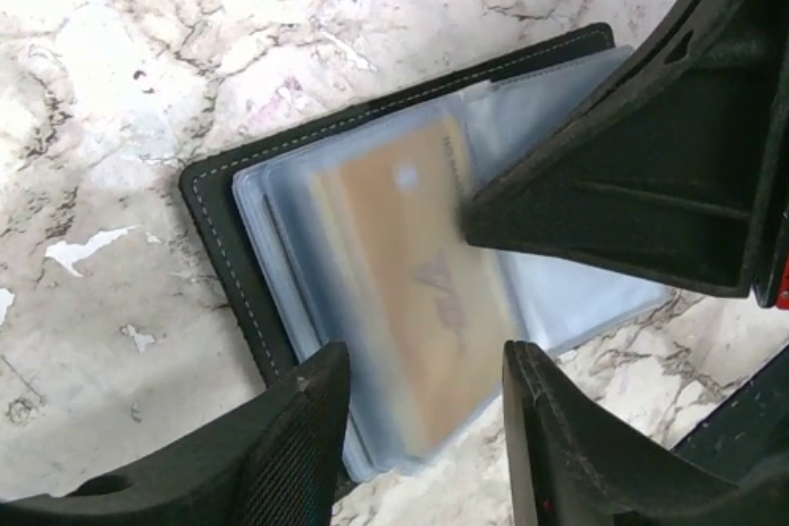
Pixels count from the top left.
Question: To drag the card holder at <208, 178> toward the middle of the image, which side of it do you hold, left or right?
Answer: Right.

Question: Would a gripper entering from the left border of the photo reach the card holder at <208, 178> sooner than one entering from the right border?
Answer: Yes.

